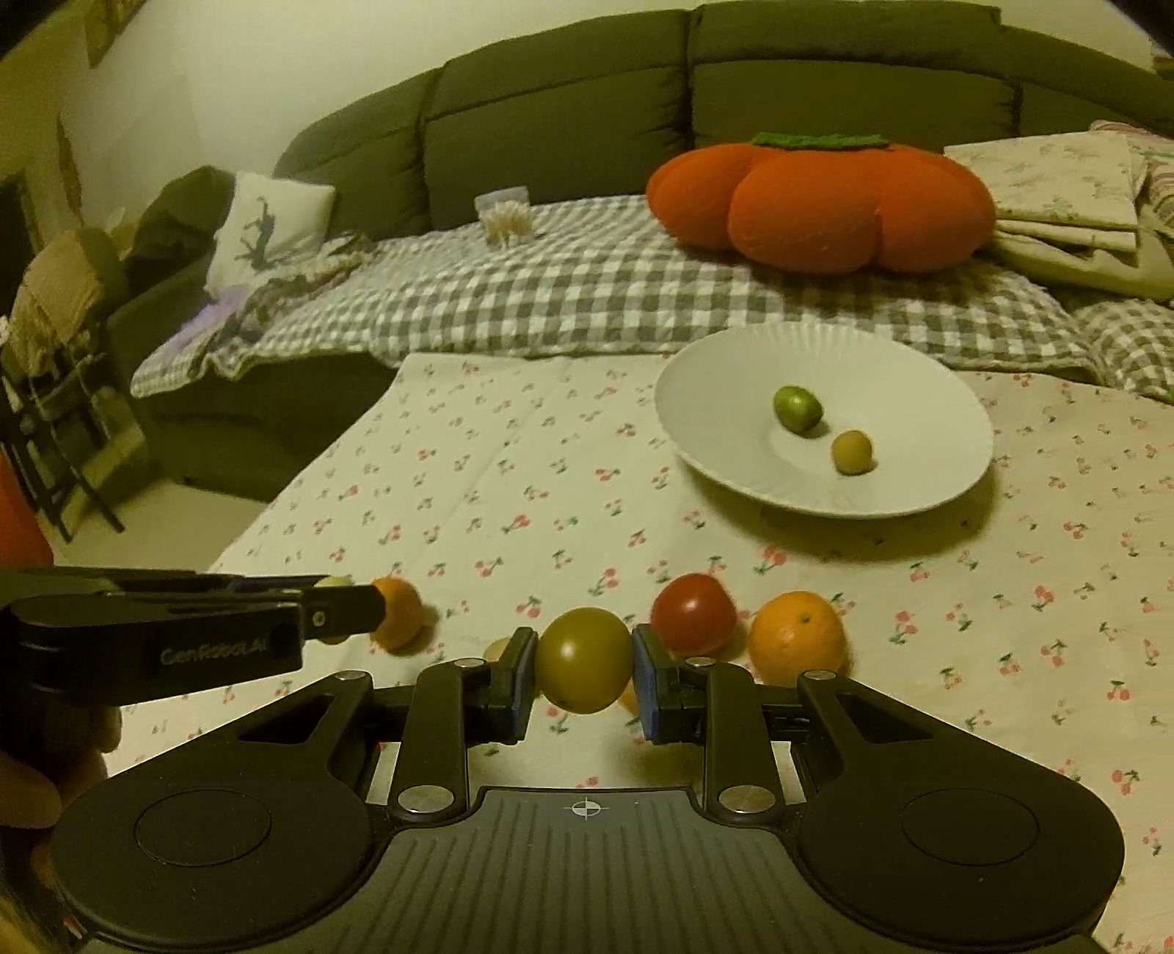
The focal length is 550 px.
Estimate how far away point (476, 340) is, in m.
0.52
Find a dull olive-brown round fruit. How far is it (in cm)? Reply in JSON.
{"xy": [585, 650], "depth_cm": 12.8}
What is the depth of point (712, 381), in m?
0.35
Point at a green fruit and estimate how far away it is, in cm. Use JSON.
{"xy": [797, 409], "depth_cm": 32.3}
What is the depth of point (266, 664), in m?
0.12
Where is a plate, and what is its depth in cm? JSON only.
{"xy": [927, 425], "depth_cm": 29.6}
